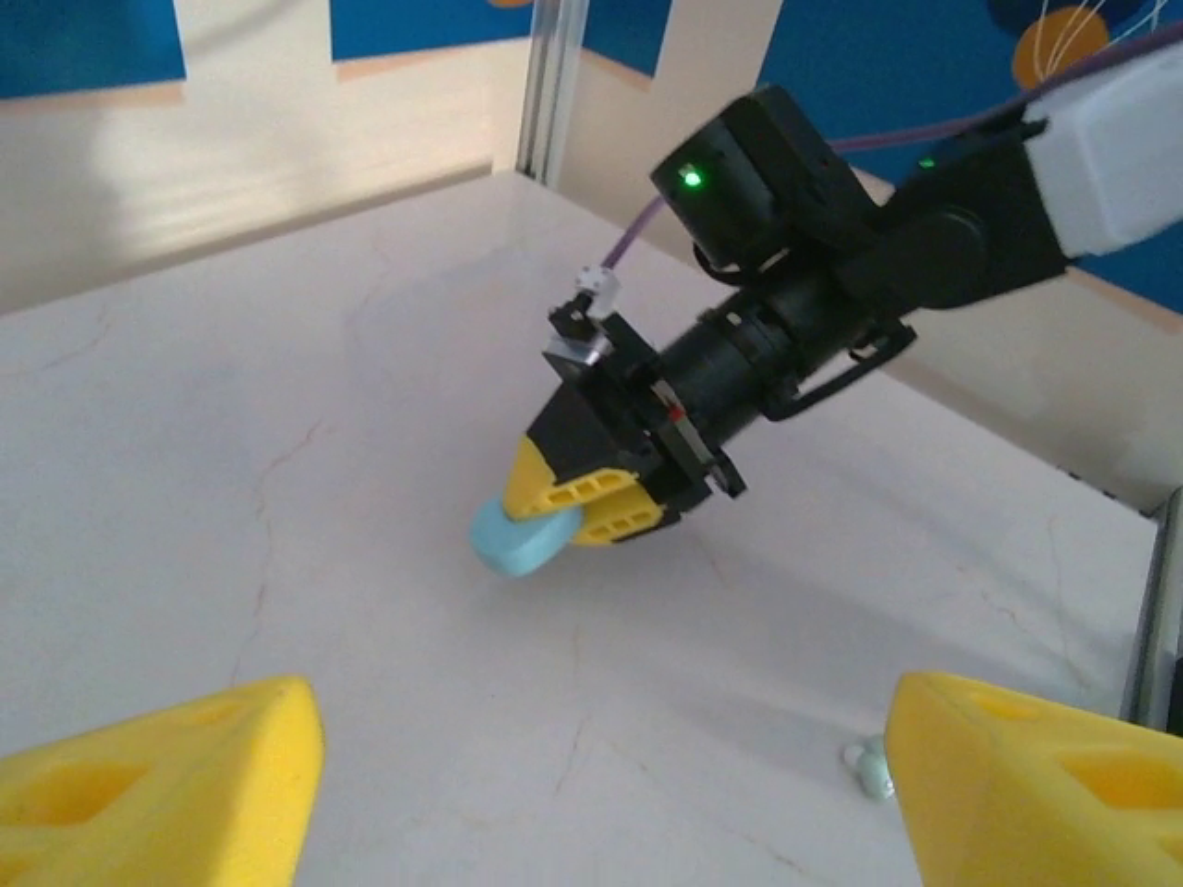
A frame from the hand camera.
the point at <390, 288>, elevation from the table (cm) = 0.0
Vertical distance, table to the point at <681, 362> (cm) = 15.2
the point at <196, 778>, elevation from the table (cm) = 26.6
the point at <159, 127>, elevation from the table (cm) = 9.8
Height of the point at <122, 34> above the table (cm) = 15.9
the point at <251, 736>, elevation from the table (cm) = 25.9
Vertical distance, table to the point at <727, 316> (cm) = 16.8
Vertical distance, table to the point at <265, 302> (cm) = 0.0
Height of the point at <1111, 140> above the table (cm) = 28.4
